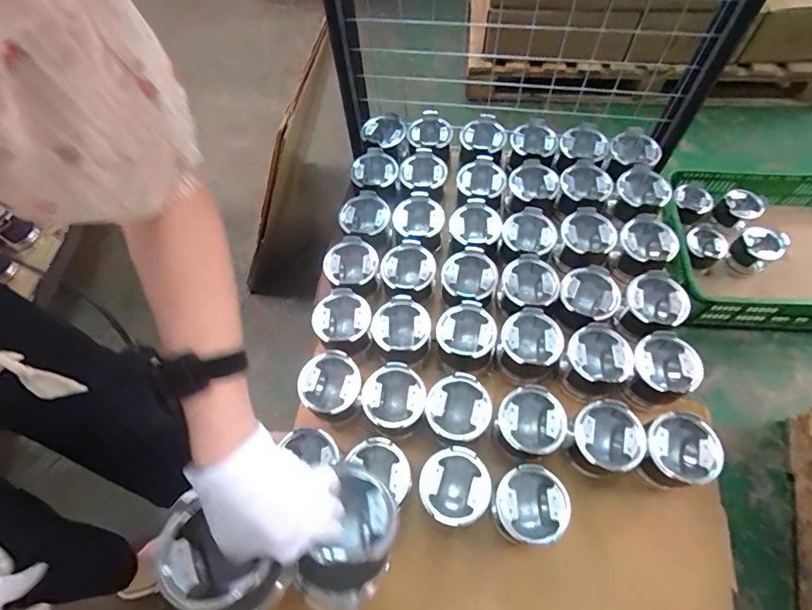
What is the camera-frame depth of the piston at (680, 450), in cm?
68.0
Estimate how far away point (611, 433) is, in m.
0.64
